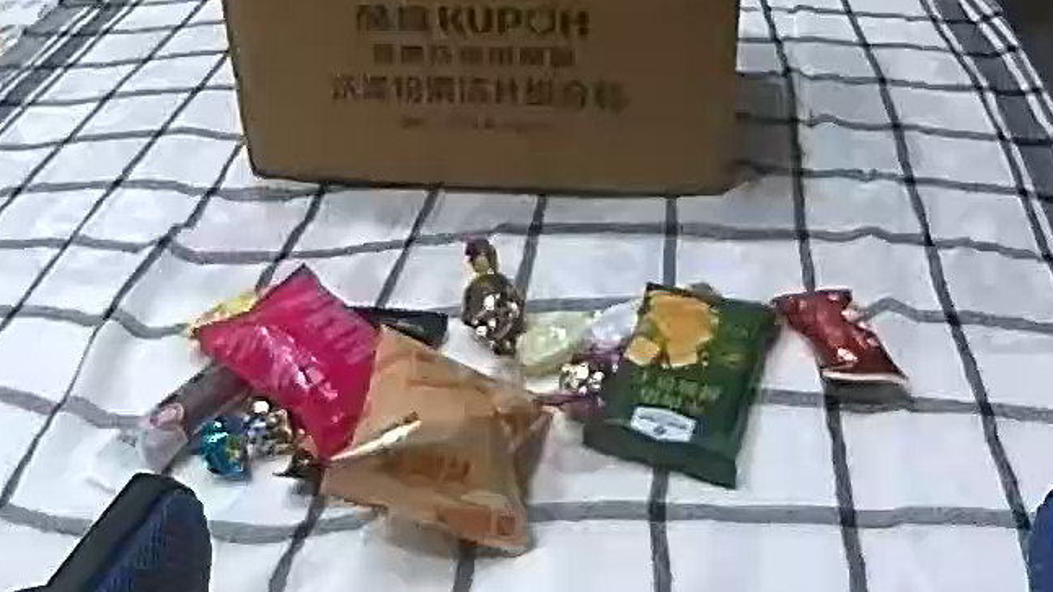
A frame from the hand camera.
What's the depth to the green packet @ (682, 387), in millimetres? about 343 millimetres
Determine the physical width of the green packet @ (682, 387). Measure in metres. about 0.05 metres
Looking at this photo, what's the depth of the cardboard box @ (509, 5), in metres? about 0.41 metres
